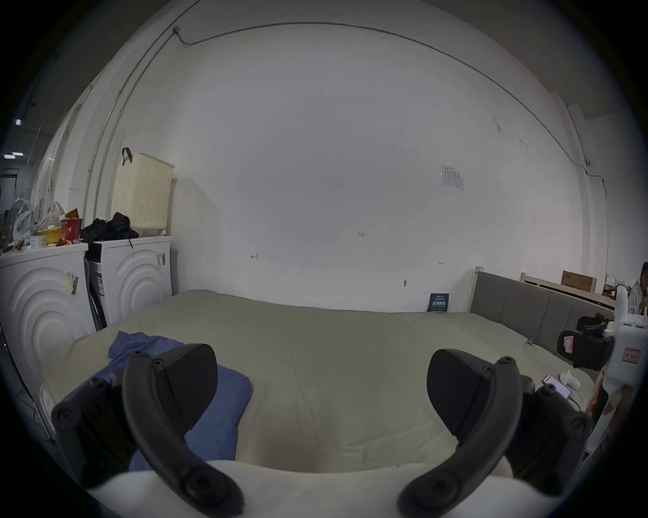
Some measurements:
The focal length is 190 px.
Input: Checking: how far is the spot at (x=402, y=307) from my camera right now, in centimeters? Roughly is fine.
Output: 121 centimetres
Input: Where along the depth axis is the spot at (x=448, y=297), counting from the camera, in centimeters? Roughly is fine.
Output: 122 centimetres
Input: Report the depth value at the spot at (x=262, y=318). Answer in centimeters. Roughly is fine.
Output: 88 centimetres
Input: i need the depth for the spot at (x=469, y=308)
Answer in centimeters. Roughly is fine.
Output: 116 centimetres
